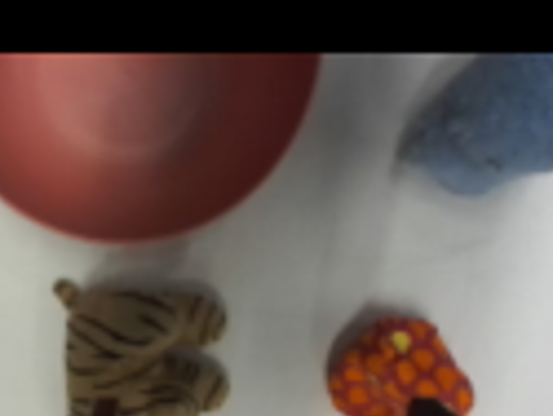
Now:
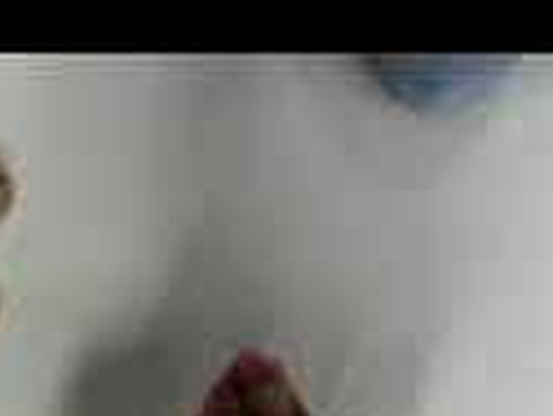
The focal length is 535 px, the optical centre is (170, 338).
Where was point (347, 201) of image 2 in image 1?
[434, 267]
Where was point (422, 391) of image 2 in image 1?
[504, 373]
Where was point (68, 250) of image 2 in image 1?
[262, 339]
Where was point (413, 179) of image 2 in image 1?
[478, 242]
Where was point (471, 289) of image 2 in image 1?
[531, 302]
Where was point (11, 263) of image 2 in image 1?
[231, 354]
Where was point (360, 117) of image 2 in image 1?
[435, 212]
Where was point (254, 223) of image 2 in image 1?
[373, 296]
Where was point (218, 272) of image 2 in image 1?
[356, 331]
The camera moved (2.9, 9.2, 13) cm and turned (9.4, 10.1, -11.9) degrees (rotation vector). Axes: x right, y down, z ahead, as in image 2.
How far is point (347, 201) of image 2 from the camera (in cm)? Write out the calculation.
In image 1: (434, 267)
Lens distortion: small
Without the rotation = (434, 267) rotated by (-9.4, -10.1, 11.9) degrees = (325, 399)
Parallax in y = 399 - 201 = 198 px
Pixels from centre = 399 - 338 = 61 px
Depth = (focal length * move down - pixels from centre * move ahead) / parallax = (535 * 9.2 - 61 * 13) / 198 = (4922 - 793) / 198 = 4129 / 198 = 20.9 cm
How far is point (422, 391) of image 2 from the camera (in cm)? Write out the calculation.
In image 1: (504, 373)
Lens distortion: small
Without the rotation = (504, 373) rotated by (-9.4, -10.1, 11.9) degrees = (372, 511)
Parallax in y = 511 - 391 = 120 px
Pixels from centre = 511 - 338 = 173 px
Depth = (focal length * move down - pixels from centre * move ahead) / parallax = (535 * 9.2 - 173 * 13) / 120 = (4922 - 2249) / 120 = 2673 / 120 = 22.3 cm
